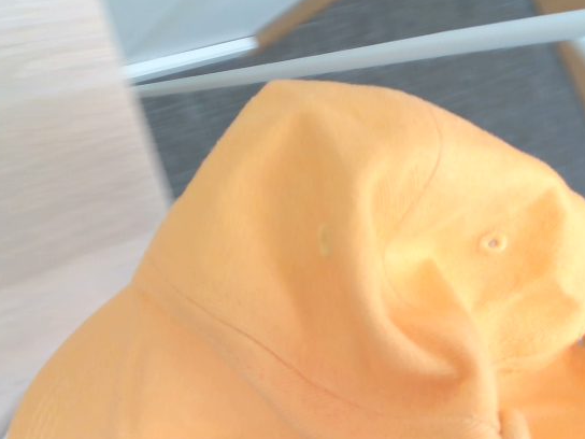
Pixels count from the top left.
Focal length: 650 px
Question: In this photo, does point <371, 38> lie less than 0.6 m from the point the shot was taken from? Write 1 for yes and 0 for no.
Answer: 0

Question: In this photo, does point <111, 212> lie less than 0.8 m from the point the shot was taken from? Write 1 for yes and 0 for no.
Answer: 1

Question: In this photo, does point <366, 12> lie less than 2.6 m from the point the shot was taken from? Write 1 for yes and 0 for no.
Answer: 1

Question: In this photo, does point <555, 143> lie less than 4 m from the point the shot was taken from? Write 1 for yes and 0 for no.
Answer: 1

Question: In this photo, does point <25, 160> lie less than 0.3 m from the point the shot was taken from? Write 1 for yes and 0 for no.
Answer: 0

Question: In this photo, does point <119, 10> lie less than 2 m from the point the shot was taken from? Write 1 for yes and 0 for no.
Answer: 1

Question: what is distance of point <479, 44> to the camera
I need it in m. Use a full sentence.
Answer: The distance between the camera and point <479, 44> comes out to 0.367 m.

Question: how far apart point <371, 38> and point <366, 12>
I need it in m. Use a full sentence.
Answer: The distance separating point <371, 38> and point <366, 12> is roughly 0.059 m.

